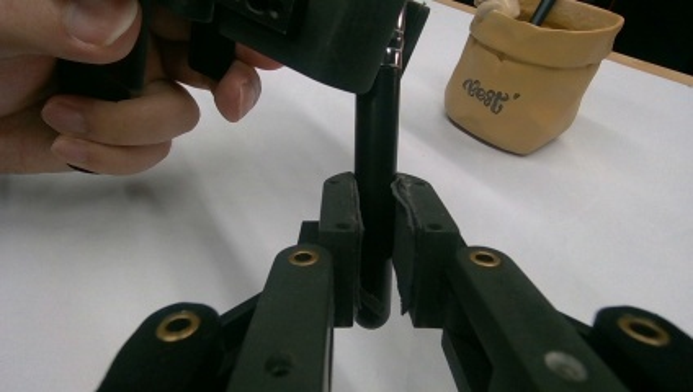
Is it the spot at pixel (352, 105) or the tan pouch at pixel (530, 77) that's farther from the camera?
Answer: The spot at pixel (352, 105).
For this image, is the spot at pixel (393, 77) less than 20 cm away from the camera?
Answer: Yes.
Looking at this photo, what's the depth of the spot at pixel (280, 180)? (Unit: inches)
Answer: 7.9 in.
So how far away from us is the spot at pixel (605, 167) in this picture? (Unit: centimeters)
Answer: 22.3 cm.
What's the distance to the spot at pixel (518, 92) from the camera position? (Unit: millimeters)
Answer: 202 mm.
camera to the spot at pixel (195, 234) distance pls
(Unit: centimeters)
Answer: 17.0 cm.
